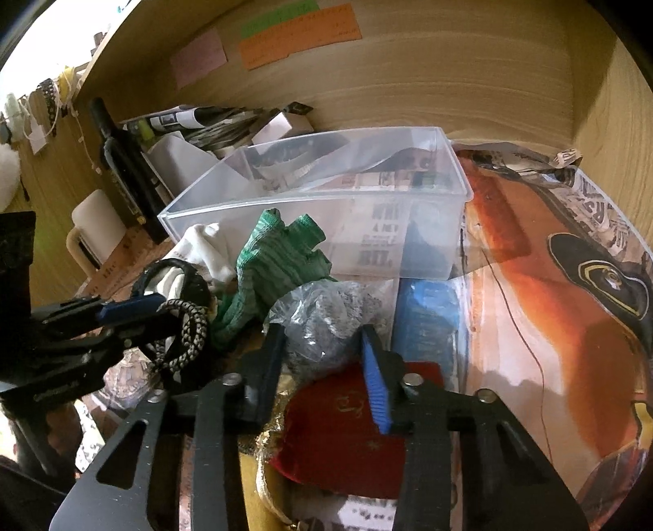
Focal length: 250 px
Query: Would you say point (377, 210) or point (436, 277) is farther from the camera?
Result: Point (436, 277) lies farther out.
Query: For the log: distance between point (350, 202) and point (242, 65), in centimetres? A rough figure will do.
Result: Estimated: 39 centimeters.
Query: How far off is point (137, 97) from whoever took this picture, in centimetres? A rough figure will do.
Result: Approximately 34 centimeters.
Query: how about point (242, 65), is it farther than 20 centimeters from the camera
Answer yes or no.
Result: yes
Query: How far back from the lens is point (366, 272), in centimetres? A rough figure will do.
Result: Somewhere near 19 centimeters.
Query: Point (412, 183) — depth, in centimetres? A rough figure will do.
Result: The depth is 28 centimeters.
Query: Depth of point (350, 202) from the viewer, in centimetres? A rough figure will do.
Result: I'd estimate 14 centimeters.
